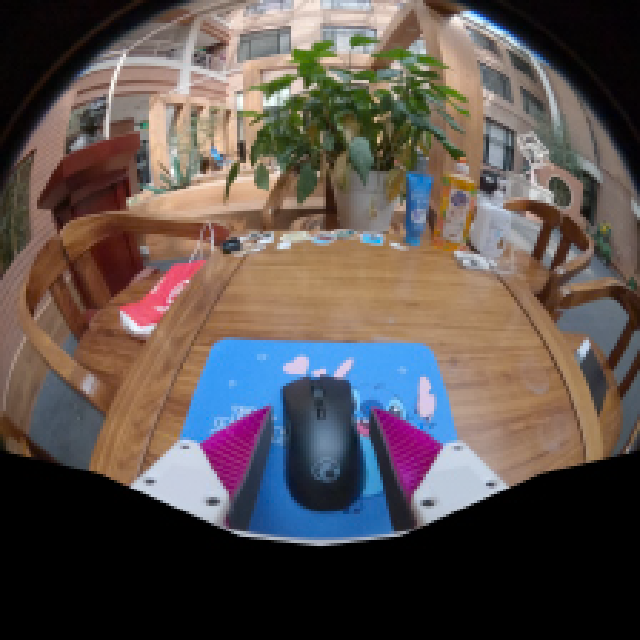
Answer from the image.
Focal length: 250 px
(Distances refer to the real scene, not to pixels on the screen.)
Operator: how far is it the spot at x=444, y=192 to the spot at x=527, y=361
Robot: About 37.2 centimeters
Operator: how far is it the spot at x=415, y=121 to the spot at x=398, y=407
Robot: About 82.3 centimeters
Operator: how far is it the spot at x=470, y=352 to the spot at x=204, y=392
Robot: About 31.2 centimeters
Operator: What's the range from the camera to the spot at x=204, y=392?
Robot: About 22.9 centimeters
